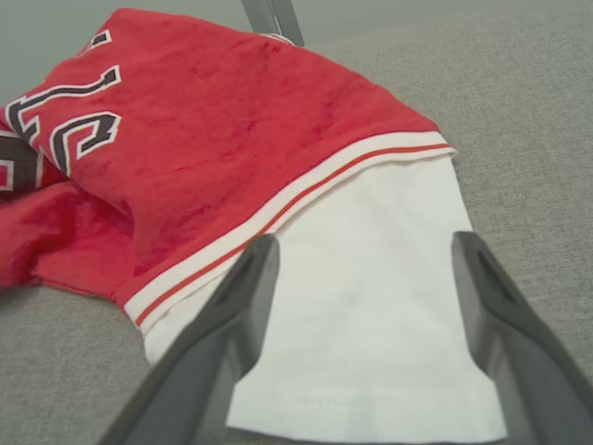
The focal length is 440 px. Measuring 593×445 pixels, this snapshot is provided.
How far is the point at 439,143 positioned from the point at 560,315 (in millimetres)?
96

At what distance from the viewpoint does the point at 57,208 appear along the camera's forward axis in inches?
9.11

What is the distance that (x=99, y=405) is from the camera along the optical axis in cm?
17.3

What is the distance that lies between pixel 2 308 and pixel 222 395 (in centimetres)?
20.3

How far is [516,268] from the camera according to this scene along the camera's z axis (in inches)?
6.14

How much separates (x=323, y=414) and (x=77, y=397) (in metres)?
0.100

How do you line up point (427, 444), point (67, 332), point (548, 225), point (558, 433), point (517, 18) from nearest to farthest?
point (558, 433) → point (427, 444) → point (548, 225) → point (67, 332) → point (517, 18)

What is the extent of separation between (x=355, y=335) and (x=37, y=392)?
13.4 cm

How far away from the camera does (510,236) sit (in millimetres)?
166

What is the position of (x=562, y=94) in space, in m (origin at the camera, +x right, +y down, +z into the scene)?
(0.145, -0.070, 0.218)

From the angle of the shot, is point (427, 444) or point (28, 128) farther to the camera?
point (28, 128)

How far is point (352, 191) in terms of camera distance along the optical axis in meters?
0.193

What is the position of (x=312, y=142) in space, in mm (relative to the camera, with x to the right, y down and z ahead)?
(8, -39, 209)

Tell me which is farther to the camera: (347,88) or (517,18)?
(517,18)

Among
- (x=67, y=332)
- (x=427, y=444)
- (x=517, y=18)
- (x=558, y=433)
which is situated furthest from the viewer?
(x=517, y=18)

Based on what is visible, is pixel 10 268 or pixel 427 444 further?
pixel 10 268

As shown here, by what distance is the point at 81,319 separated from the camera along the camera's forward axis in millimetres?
208

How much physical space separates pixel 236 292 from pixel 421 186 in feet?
0.405

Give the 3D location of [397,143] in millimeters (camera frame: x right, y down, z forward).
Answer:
(48, -38, 200)

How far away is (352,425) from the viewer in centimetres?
14.0

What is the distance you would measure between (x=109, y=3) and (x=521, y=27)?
0.596 meters

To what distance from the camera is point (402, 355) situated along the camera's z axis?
0.484ft

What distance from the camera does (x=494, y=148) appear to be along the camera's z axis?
0.664ft
